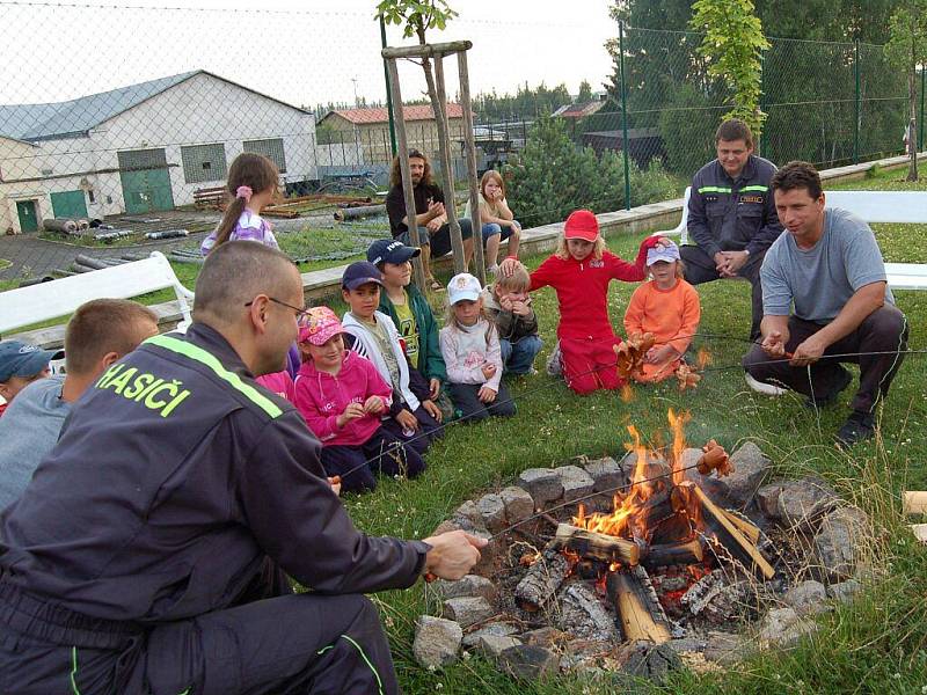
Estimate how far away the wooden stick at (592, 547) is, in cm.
346.1
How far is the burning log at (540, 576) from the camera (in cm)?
348.2
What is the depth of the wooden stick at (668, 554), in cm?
355.5
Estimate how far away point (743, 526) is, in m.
3.56
